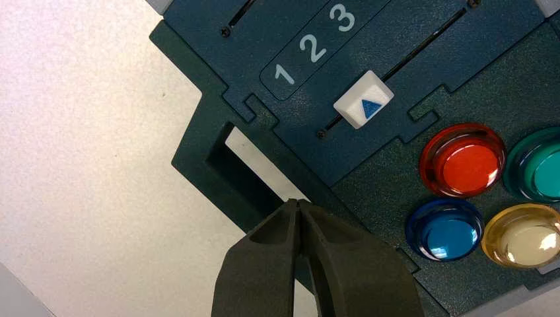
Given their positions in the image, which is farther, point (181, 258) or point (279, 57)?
point (181, 258)

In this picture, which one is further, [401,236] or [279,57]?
[401,236]

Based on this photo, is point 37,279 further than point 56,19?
Yes

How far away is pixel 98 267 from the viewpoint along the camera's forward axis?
281 millimetres

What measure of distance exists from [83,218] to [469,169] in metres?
0.30

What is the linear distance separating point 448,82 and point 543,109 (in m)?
0.04

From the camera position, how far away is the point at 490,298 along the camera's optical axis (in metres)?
0.14

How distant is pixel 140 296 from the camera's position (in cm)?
28.8

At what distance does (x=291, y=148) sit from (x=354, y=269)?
62 mm

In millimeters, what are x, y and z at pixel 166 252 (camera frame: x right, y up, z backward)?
(-105, -86, -266)

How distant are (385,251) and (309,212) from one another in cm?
4.1

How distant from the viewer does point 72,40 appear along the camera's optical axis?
8.09 inches

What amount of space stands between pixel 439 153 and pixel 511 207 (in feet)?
0.14

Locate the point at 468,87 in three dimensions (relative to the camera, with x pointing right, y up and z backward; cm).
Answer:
(7.2, 2.8, -10.8)

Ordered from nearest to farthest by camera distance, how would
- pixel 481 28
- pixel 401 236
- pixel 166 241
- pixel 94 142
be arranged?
pixel 481 28 → pixel 401 236 → pixel 94 142 → pixel 166 241

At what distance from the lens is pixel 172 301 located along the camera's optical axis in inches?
11.26

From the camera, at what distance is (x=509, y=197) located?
121 mm

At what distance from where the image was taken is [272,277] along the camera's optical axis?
71 mm

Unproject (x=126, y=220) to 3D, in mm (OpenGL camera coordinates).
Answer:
(-139, -54, -258)

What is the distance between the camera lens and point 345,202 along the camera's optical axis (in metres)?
0.13

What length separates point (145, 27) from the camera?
0.645 ft

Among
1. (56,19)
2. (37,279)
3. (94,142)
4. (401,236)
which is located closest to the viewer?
(401,236)

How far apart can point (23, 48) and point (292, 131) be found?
8.94 inches
